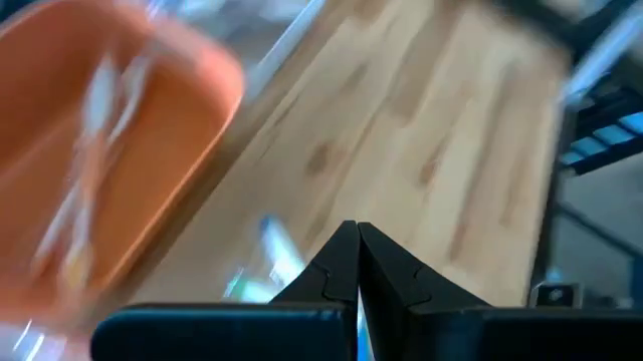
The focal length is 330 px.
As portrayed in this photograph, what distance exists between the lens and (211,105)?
0.278 metres

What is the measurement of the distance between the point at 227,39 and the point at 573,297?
41.2cm

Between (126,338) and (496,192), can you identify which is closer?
(126,338)

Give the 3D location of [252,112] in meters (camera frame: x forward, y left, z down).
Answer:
(0.318, 0.069, -0.069)

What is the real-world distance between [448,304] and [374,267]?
2.2 cm

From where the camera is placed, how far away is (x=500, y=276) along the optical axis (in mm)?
331

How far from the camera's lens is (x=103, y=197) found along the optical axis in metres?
0.244

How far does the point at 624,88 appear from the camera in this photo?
1.660 feet

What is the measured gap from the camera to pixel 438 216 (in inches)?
13.23

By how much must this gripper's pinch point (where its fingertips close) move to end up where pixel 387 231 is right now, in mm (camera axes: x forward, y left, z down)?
(204, -51, 27)

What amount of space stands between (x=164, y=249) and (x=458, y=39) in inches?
17.64

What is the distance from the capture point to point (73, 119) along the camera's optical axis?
258 millimetres

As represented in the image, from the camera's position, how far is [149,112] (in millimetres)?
277

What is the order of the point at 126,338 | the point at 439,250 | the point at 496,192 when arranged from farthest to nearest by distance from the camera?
the point at 496,192
the point at 439,250
the point at 126,338

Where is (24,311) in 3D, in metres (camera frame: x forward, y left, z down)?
(0.176, 0.163, 0.070)

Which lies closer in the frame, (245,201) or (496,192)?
(245,201)

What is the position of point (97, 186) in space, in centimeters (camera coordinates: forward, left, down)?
(23.9, 16.7, 0.2)

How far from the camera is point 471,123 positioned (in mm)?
399

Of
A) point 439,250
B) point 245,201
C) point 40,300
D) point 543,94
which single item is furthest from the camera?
point 543,94

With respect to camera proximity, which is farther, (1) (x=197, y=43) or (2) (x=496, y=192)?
(2) (x=496, y=192)

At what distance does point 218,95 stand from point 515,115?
379 millimetres

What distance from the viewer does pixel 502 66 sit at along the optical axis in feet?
1.497

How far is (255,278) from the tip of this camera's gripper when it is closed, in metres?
0.177

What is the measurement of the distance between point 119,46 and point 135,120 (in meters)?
0.059

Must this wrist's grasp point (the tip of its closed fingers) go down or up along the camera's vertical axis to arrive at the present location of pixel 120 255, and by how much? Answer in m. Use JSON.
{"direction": "down", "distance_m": 0.033}

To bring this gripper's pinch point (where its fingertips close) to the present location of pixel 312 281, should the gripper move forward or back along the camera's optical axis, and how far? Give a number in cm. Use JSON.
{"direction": "back", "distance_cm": 4.4}

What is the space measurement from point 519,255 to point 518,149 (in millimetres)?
137
